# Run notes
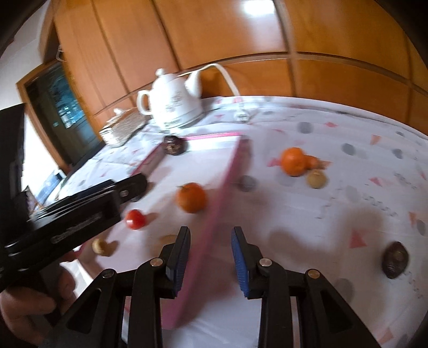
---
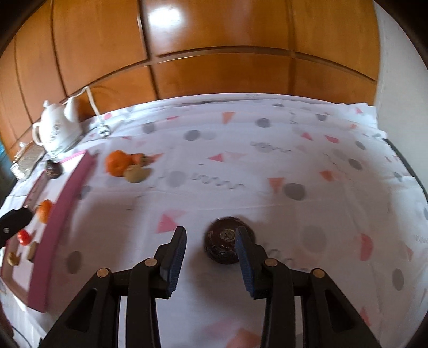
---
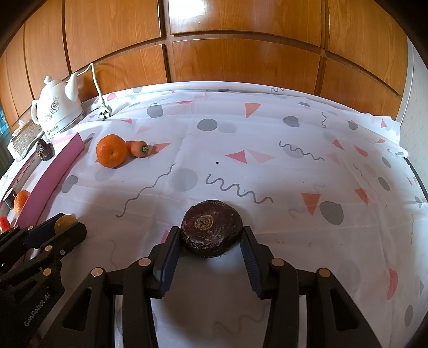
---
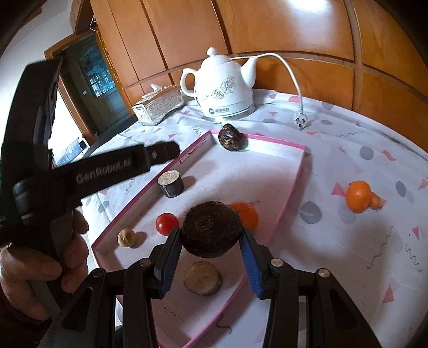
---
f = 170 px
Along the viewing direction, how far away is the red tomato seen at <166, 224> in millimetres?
186 mm
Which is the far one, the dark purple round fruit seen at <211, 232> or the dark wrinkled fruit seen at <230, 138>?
the dark wrinkled fruit
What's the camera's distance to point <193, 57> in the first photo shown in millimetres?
416 mm
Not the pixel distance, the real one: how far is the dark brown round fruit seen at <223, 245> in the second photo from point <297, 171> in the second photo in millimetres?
153 mm
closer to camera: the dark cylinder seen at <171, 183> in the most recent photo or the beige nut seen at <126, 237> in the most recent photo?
the beige nut
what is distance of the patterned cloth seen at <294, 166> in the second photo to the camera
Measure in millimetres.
212 mm
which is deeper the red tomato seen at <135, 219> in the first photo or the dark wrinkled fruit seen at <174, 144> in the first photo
the dark wrinkled fruit
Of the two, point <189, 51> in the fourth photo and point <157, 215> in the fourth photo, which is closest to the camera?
point <157, 215> in the fourth photo
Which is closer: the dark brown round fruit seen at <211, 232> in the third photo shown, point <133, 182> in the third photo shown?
the dark brown round fruit seen at <211, 232> in the third photo shown
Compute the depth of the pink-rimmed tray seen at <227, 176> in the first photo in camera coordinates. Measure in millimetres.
208 mm
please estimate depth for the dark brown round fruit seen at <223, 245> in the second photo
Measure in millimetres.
124 mm
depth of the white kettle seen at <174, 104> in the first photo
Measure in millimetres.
397 mm
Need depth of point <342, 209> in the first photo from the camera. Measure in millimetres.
155 mm
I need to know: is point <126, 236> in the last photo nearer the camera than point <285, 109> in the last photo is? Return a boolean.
true
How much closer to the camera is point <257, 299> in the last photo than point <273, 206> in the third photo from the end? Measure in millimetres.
44 mm
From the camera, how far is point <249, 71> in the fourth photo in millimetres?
316 mm
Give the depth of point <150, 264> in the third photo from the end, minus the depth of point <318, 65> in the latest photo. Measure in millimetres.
-179 mm
